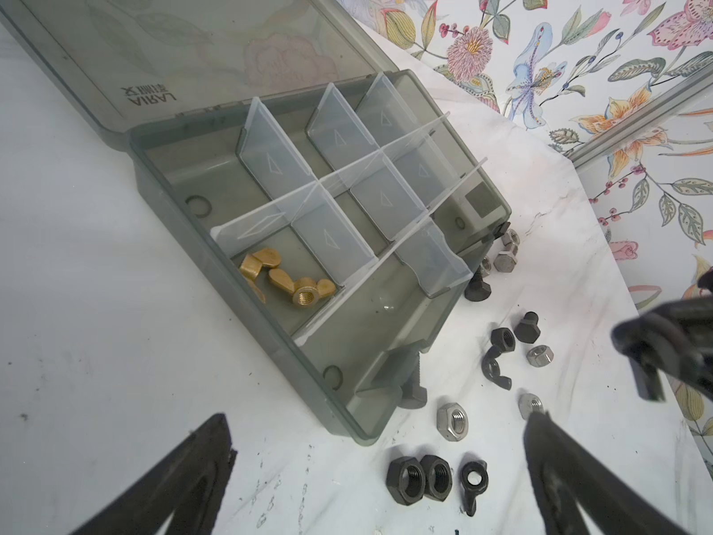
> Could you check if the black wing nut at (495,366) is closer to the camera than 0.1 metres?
no
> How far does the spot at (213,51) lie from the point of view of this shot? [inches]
10.2 inches
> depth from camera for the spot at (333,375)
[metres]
0.214 metres
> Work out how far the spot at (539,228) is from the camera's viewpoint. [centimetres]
47.7 centimetres
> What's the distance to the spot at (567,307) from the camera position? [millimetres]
429 millimetres
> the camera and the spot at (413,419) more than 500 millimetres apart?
no
